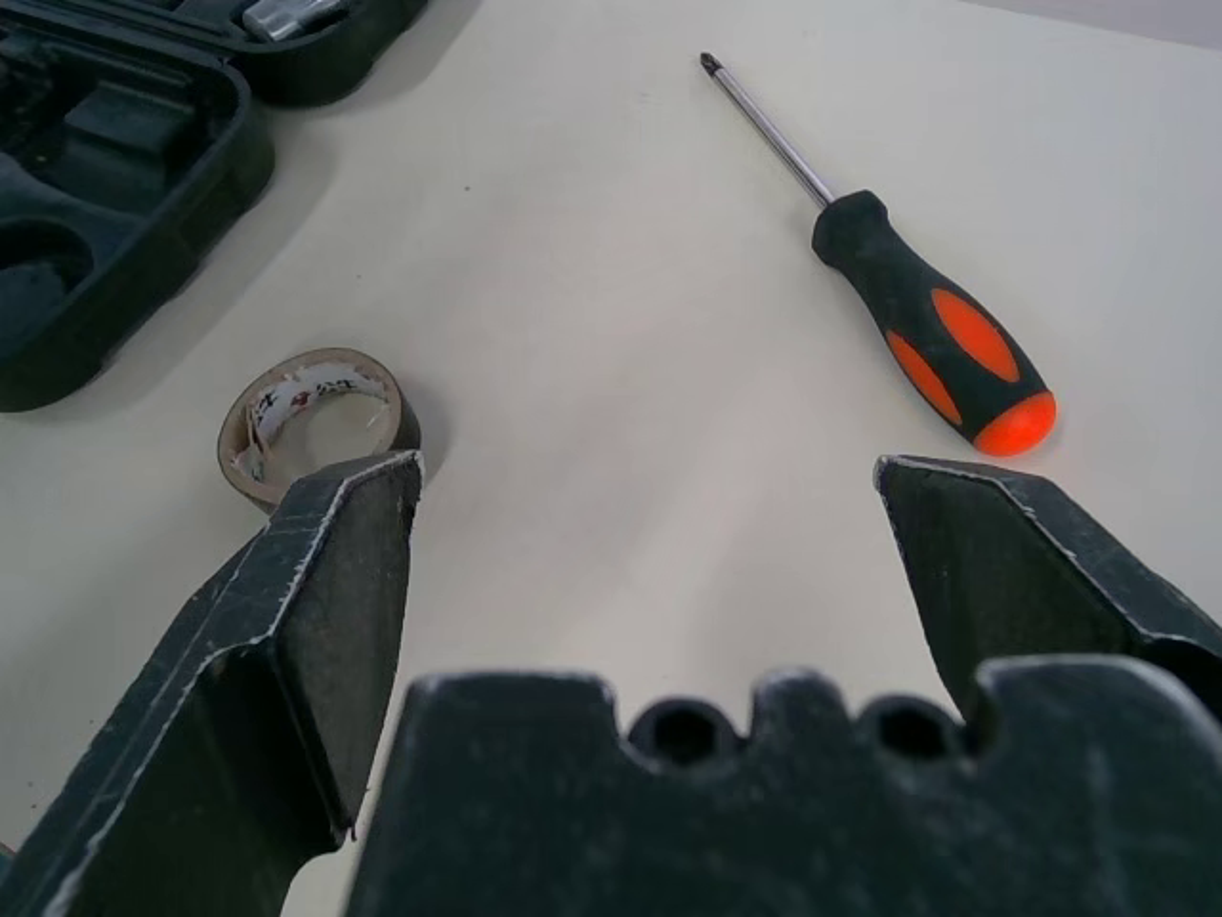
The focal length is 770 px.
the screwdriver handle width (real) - 0.03 m
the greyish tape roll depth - 0.22 m
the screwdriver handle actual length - 0.09 m
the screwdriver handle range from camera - 0.20 m
